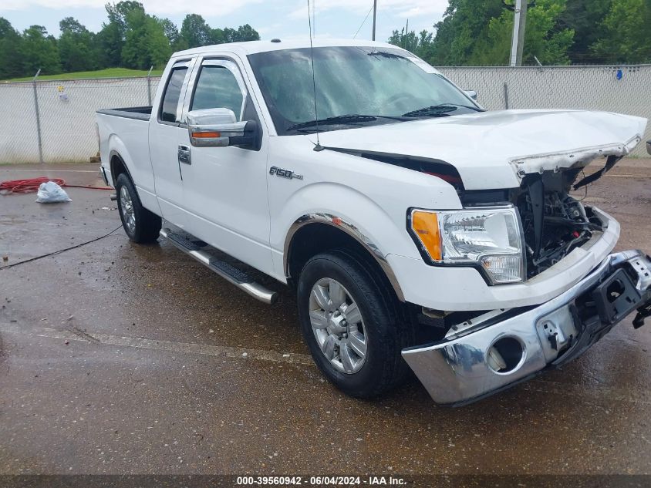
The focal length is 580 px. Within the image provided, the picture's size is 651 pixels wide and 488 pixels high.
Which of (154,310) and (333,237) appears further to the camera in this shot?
(154,310)

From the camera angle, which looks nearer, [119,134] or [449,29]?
[119,134]

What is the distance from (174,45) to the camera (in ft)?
87.7

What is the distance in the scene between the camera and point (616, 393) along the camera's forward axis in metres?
3.40

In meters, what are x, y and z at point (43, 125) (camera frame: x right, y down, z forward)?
(-7.50, -3.16, 15.39)

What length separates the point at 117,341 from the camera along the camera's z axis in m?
4.39

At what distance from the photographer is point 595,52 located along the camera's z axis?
198 ft

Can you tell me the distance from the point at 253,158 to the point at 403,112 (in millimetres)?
1090

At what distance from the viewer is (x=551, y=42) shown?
57391 millimetres

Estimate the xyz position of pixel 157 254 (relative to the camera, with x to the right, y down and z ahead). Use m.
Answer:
(-1.90, 0.12, 6.55)

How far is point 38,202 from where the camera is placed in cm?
940

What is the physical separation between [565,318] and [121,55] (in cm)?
7478

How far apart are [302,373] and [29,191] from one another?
8.71 metres

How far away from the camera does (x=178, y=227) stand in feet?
18.0

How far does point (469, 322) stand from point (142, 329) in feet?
9.32

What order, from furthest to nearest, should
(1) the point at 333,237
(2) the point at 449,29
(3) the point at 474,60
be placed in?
(2) the point at 449,29, (3) the point at 474,60, (1) the point at 333,237

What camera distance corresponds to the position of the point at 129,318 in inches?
189

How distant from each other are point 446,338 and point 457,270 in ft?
1.07

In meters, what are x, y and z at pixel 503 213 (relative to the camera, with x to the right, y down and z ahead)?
(0.83, -0.14, 2.70)

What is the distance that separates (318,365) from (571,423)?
148cm

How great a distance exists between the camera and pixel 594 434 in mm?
3044

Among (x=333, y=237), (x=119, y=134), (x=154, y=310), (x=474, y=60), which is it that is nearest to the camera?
(x=333, y=237)

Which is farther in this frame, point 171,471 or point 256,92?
point 256,92
